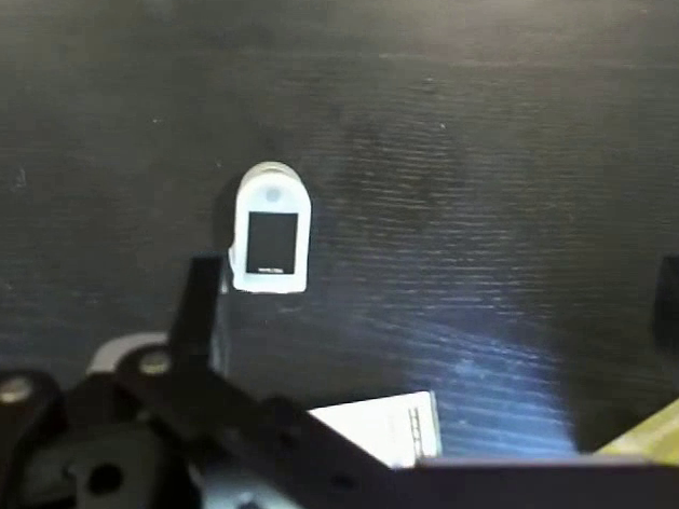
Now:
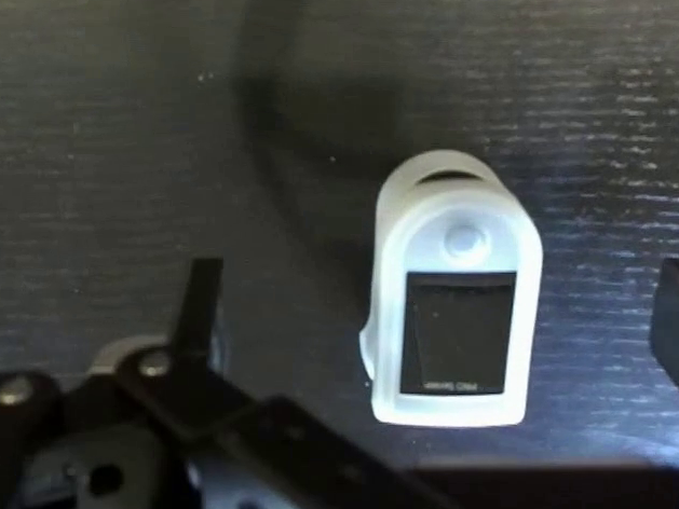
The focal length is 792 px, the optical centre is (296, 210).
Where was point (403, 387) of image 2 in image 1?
[247, 270]
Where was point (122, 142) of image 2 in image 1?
[109, 152]
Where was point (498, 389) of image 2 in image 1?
[291, 272]
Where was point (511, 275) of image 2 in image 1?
[295, 215]
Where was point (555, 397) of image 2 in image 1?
[330, 296]
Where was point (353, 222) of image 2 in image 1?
[226, 198]
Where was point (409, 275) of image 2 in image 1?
[250, 213]
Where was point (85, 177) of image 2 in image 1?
[88, 170]
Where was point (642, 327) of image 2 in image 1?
[372, 257]
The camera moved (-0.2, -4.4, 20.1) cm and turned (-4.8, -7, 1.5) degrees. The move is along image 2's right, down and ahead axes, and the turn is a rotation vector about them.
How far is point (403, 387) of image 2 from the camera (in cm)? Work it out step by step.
In image 1: (247, 270)
Lens distortion: small
Without the rotation = (247, 270) rotated by (4.8, 7, -1.5) degrees = (345, 203)
Disparity in y = 203 − 387 = -184 px
Pixels from centre = 203 − 210 = -7 px
Depth = (focal length × move down − pixels from centre × move ahead) / disparity = (792 × (-4.4) − (-7) × 20.1) / (-184) = (-3484.8 − (-140.7)) / (-184) = -3344.1 / (-184) = 18.2 cm
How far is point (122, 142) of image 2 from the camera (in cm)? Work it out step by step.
In image 1: (109, 152)
Lens distortion: small
Without the rotation = (109, 152) rotated by (4.8, 7, -1.5) degrees = (205, 90)
Disparity in x = 205 − 122 = 83 px
Pixels from centre = 205 − 296 = -91 px
Depth = (focal length × move right − pixels from centre × move ahead) / disparity = (792 × (-0.2) − (-91) × 20.1) / 83 = (-158.4 − (-1829.1)) / 83 = 1670.7 / 83 = 20.1 cm
